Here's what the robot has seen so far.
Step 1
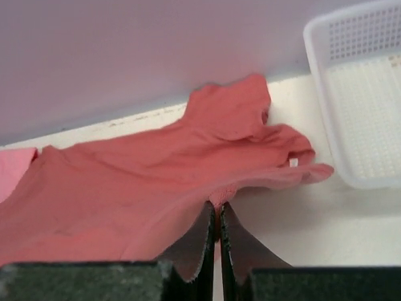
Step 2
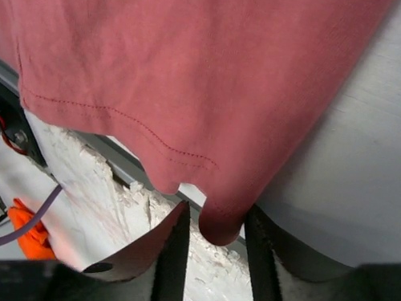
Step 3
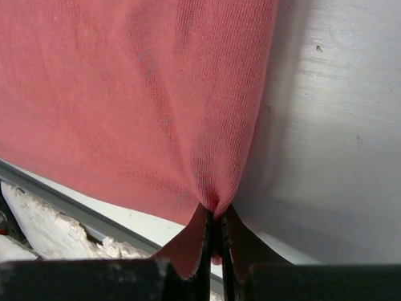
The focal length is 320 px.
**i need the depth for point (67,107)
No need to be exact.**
About 17 centimetres

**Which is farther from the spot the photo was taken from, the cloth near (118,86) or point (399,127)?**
The cloth near (118,86)

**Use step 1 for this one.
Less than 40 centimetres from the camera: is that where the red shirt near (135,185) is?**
Nope

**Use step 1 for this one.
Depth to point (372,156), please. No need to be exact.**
About 52 centimetres

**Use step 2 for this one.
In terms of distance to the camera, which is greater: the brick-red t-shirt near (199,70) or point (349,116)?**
The brick-red t-shirt near (199,70)

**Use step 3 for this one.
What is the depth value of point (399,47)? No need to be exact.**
About 8 centimetres

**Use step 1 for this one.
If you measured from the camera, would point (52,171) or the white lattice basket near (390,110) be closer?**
The white lattice basket near (390,110)

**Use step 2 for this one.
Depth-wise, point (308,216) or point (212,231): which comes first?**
Point (308,216)

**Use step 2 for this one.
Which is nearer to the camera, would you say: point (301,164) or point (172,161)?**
Point (301,164)

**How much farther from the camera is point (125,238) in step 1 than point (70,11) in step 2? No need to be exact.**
44 centimetres

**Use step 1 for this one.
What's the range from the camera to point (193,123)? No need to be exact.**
About 69 centimetres

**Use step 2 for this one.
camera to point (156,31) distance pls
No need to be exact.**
About 12 centimetres

